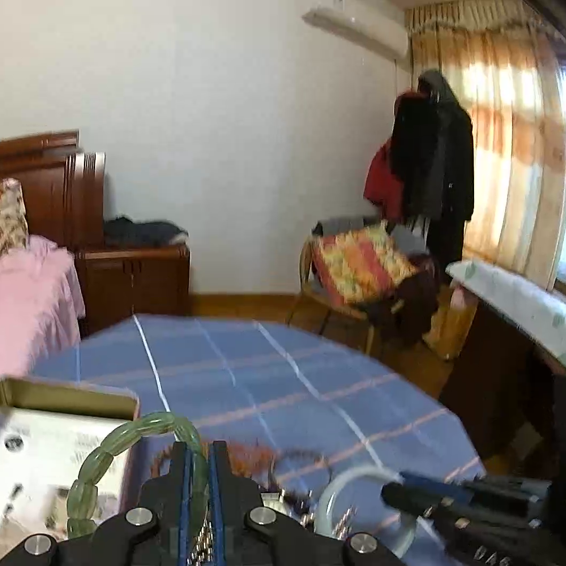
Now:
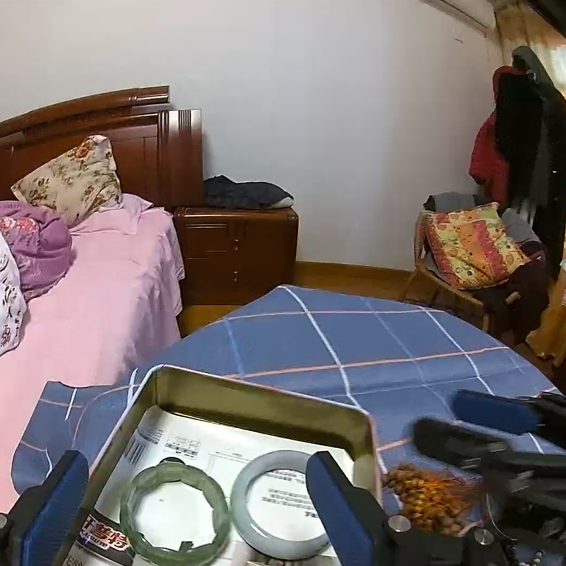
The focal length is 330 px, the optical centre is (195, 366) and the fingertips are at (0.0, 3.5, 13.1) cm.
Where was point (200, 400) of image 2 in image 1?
[35, 398]
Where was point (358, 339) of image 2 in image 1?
[181, 354]
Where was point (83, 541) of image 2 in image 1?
out of view
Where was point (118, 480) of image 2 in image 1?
out of view
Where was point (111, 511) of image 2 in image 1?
out of view
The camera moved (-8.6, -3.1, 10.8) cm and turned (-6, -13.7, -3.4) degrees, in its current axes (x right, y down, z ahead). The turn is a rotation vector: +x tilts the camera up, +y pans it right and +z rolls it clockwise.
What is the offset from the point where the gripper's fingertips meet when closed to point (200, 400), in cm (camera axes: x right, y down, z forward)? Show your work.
Same point in image 1: (35, 398)
Lens distortion: too large to triangulate
Depth by eye ≈ 22.9 cm
Right of the camera = (x - centre x) × depth / focal length = (200 - 195) × 22.9 / 330 = 0.3 cm
Down from the camera = (y - centre y) × depth / focal length = (400 - 366) × 22.9 / 330 = 2.4 cm
Offset = (right, down, depth) - fingertips = (0.3, 2.4, 22.9) - (0.0, 3.5, 13.1) = (0.3, -1.1, 9.8) cm
Between the fingers? no
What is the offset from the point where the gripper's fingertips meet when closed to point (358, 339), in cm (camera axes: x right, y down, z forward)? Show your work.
Same point in image 1: (181, 354)
Lens distortion: too large to triangulate
Depth by eye ≈ 31.1 cm
Right of the camera ≈ 16.9 cm
Down from the camera ≈ -2.9 cm
Offset = (right, down, depth) - fingertips = (16.9, -2.9, 31.1) - (0.0, 3.5, 13.1) = (16.9, -6.4, 18.0) cm
Between the fingers? no
